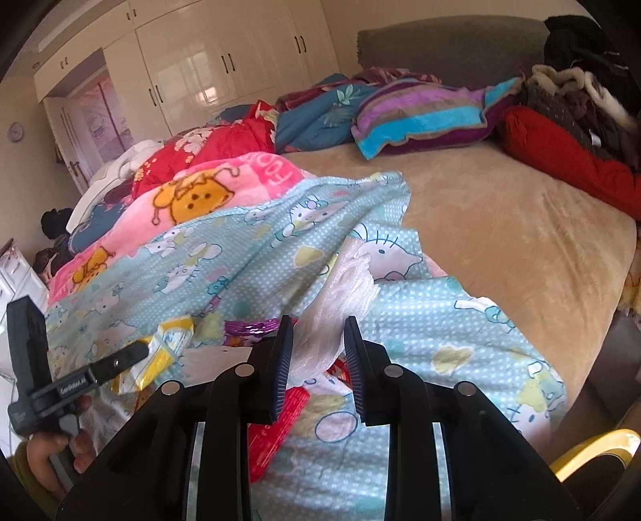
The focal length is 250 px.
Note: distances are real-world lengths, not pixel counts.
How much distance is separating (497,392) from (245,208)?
459 millimetres

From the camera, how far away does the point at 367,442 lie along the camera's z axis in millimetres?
147

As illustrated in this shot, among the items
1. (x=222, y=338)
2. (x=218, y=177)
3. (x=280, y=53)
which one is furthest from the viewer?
(x=280, y=53)

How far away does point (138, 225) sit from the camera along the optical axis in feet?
1.547

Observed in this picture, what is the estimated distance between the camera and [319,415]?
0.174 m

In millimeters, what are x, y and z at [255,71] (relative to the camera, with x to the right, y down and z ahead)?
(-659, -1991, 1924)

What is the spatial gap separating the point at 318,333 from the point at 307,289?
0.144 metres

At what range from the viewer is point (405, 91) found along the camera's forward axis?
49.6 cm

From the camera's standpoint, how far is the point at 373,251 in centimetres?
28.3

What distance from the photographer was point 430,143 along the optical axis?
502 mm

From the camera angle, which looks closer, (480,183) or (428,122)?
(480,183)

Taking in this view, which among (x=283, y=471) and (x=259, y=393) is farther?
(x=283, y=471)

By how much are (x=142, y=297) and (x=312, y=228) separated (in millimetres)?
312

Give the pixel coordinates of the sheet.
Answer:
[240, 249]

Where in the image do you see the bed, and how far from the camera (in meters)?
[500, 224], 0.286 meters

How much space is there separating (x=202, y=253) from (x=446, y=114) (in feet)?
2.037

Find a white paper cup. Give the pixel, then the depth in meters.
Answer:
[340,309], 0.117 meters

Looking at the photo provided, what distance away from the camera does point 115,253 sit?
1.578 feet

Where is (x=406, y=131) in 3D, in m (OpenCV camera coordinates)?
(0.202, -0.303, 0.481)

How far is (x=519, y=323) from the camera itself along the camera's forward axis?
178mm
